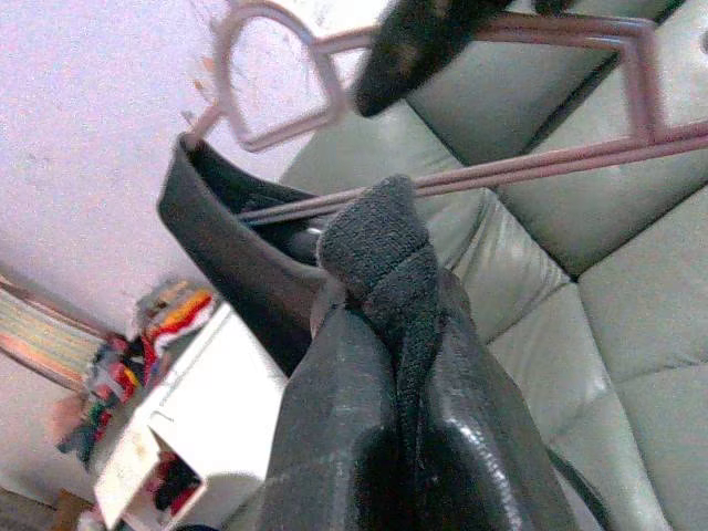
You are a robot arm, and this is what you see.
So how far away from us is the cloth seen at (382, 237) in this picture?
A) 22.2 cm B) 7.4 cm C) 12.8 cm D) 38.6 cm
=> B
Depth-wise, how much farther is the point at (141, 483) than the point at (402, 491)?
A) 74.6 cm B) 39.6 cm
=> A
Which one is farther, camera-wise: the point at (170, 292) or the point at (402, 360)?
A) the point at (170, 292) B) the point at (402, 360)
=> A
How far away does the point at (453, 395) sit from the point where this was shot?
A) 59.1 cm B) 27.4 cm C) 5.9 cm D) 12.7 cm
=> C
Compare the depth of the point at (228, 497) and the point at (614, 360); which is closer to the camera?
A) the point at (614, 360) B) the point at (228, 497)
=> A
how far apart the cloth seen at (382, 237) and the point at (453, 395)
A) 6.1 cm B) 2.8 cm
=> B
